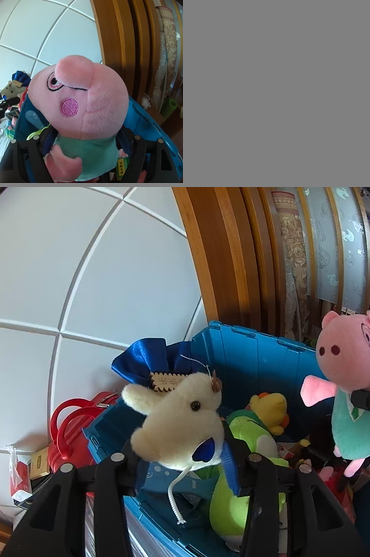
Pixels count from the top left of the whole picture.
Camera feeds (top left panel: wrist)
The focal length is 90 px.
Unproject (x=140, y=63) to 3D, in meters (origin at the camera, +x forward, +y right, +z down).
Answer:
(0.528, 0.346, -0.201)

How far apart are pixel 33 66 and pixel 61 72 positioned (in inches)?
24.27

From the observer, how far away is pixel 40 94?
0.229ft

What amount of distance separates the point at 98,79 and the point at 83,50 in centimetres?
55.0

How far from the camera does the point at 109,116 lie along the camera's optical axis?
67 mm

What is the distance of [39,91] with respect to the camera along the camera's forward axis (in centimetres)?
7.0

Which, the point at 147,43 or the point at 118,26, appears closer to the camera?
the point at 118,26

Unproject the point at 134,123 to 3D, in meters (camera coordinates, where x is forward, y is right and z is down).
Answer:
(0.216, 0.126, 0.091)

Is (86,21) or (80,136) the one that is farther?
(86,21)

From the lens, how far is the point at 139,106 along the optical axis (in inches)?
7.88

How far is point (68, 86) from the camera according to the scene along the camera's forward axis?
6.5cm

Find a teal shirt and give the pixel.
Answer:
(91,154)

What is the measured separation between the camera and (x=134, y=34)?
387mm

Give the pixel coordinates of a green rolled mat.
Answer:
[169,108]

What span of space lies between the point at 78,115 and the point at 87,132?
17mm

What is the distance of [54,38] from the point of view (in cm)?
45.0

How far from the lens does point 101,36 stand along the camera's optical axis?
1.355 ft

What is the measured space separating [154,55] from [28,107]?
0.87m

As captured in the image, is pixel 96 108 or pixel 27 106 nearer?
pixel 96 108
